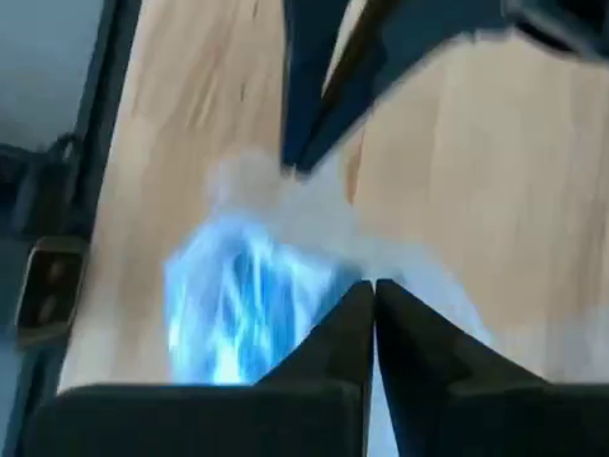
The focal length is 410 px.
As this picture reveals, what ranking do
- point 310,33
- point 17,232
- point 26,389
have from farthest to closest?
point 26,389 → point 17,232 → point 310,33

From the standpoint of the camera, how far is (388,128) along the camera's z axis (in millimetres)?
250

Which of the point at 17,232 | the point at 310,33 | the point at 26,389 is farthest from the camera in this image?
the point at 26,389

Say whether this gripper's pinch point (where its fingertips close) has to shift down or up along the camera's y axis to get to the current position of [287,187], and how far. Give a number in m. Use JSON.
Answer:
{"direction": "up", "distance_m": 0.043}

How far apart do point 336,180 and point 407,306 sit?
0.167m

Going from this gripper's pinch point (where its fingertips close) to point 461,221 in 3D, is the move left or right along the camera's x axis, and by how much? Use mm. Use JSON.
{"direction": "right", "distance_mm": 77}

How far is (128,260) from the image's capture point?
0.234 meters

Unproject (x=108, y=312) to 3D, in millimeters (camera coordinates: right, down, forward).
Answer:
(-105, 46, 231)

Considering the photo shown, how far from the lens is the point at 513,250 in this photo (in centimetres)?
24.9

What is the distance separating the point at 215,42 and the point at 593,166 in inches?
10.00

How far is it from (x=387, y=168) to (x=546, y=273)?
0.122 metres

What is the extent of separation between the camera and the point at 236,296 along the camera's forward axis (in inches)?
9.21

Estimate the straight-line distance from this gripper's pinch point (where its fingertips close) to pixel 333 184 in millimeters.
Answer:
145

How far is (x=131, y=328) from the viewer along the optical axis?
9.11 inches

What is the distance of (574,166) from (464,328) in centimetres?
13.0

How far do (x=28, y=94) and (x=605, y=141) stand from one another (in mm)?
354

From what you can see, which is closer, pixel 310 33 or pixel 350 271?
pixel 310 33

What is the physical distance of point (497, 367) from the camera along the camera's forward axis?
0.059 m

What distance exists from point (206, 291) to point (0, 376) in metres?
0.110

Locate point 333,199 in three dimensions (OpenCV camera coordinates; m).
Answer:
(0.017, -0.017, 0.244)

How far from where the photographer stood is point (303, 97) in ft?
0.423

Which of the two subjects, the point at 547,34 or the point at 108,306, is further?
the point at 108,306

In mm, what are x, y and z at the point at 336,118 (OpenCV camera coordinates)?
(11, -35, 131)

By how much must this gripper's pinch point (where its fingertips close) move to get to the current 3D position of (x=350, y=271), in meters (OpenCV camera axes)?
(0.007, 0.006, 0.134)

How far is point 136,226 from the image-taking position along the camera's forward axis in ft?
0.774

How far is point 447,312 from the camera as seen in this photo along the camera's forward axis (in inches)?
9.59
